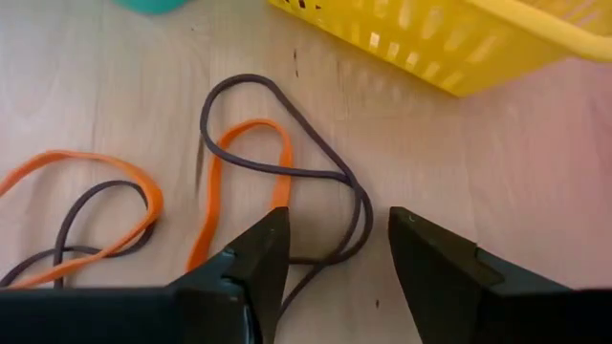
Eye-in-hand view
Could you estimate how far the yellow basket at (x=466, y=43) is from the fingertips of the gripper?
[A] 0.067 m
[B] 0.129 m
[A] 0.067 m
